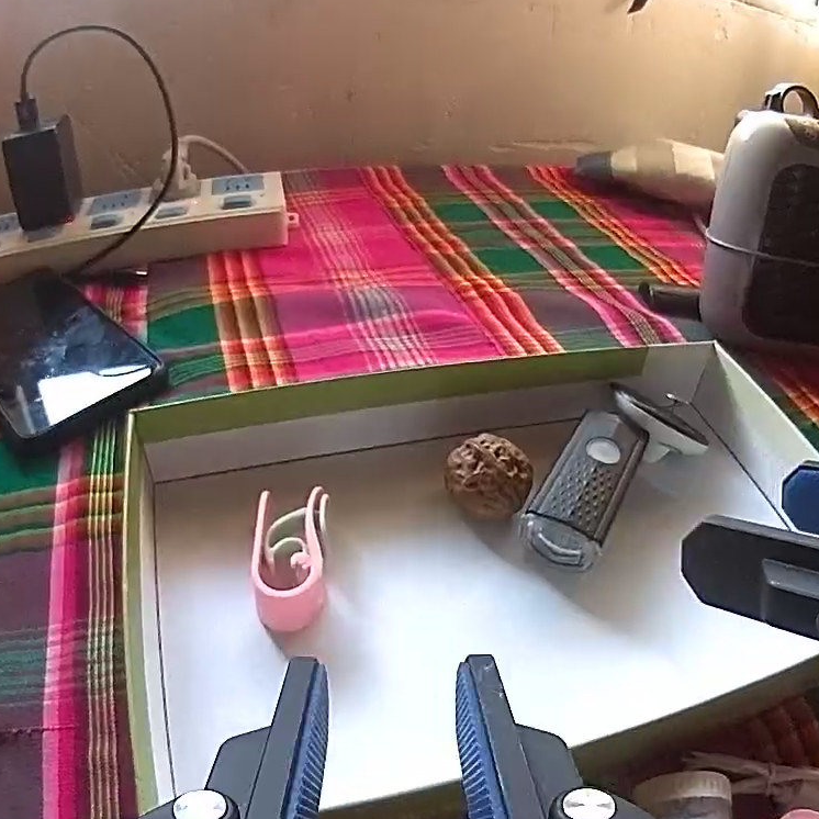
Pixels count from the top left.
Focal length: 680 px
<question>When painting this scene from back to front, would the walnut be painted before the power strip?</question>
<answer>no</answer>
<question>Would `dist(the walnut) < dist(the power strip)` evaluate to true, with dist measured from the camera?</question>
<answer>yes</answer>
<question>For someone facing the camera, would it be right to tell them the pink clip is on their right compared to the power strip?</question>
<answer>no</answer>
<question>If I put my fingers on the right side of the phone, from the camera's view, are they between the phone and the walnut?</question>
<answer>yes</answer>
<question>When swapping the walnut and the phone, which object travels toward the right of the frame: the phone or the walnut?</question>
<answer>the phone</answer>
